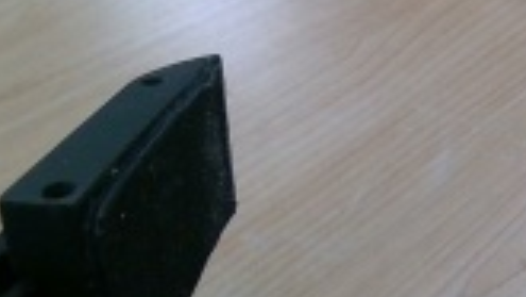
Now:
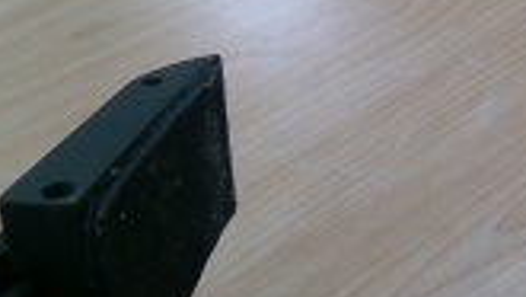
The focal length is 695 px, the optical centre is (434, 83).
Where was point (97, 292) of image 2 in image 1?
on the gripper
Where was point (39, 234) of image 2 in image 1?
on the gripper
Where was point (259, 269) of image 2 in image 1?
out of view
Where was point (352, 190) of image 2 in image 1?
[302, 261]
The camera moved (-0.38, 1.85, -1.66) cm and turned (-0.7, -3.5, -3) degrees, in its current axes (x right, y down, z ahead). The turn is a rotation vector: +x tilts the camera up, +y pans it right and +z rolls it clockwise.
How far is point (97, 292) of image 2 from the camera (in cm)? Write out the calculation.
Match in image 1: it moves with the camera, so can't triangulate
Depth by eye ~ 6.7 cm
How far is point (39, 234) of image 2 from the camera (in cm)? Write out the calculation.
Match in image 1: it moves with the camera, so can't triangulate
Depth by eye ~ 6.5 cm
